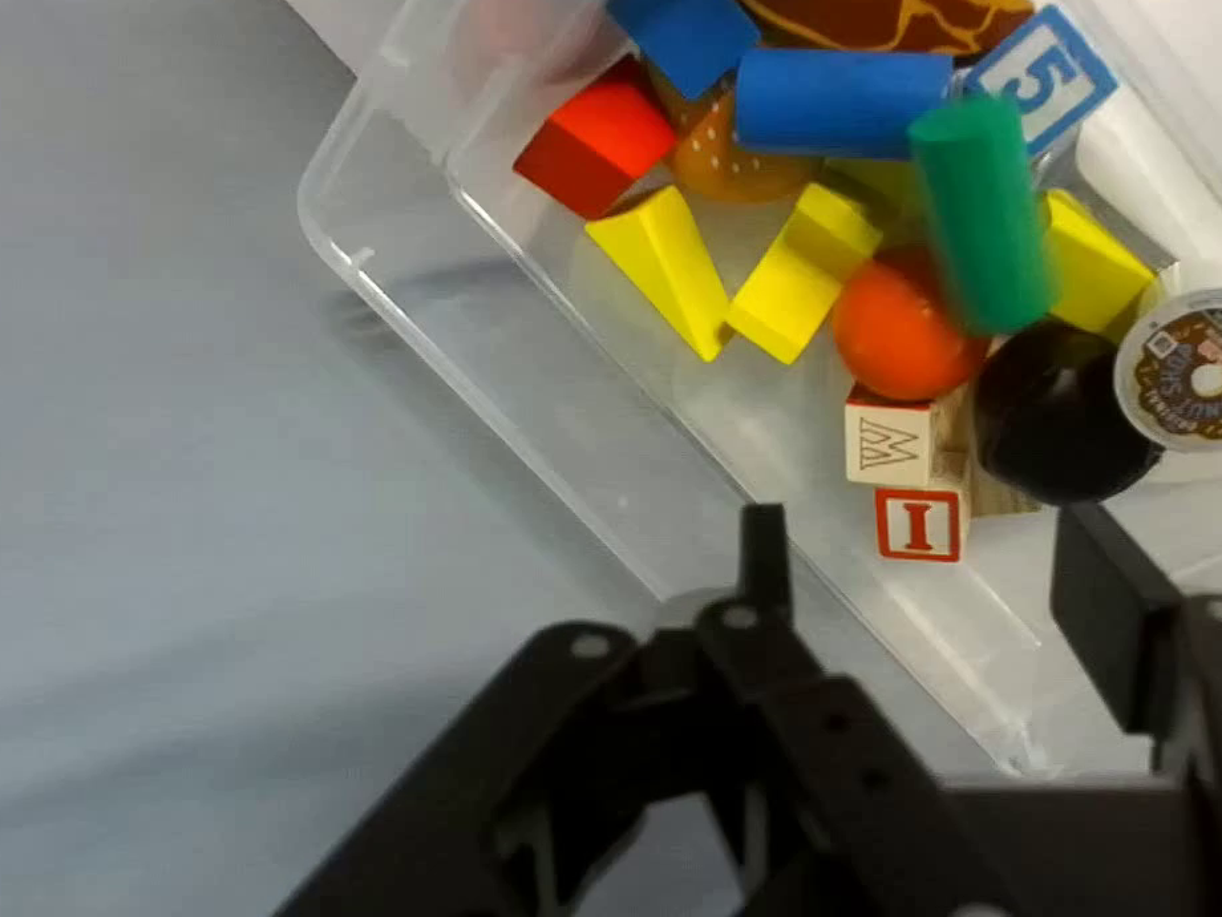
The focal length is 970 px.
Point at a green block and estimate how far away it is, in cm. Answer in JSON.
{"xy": [966, 137], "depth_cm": 24.9}
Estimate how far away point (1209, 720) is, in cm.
9.6
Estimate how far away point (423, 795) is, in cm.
9.2
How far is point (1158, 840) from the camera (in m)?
0.088
